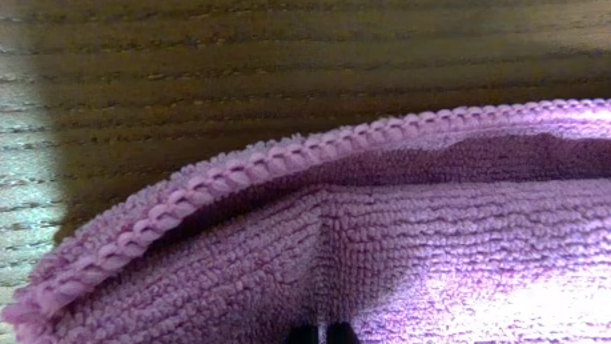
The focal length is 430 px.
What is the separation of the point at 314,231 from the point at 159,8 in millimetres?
43

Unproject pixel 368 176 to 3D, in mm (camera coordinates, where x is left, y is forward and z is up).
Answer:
(-11, 79, -1)

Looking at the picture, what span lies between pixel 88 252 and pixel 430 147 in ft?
0.198

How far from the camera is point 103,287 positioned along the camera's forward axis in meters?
0.069

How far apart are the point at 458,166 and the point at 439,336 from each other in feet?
0.121

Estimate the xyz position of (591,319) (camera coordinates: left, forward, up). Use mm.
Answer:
(-62, 91, -32)

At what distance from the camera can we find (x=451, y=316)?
0.087 m

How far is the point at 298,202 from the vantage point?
0.076 meters

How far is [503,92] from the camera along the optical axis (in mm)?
84

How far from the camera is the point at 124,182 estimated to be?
0.074 metres

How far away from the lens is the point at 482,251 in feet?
0.267

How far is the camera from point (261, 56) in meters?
0.072

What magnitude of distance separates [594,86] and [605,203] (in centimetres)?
2.4

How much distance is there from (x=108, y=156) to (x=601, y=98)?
97 millimetres

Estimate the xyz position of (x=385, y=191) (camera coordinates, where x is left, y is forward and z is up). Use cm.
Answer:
(-1.5, 8.0, -0.4)

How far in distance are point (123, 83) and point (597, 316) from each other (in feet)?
0.344

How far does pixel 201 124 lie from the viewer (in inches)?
2.90

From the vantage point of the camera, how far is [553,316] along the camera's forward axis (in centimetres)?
9.0
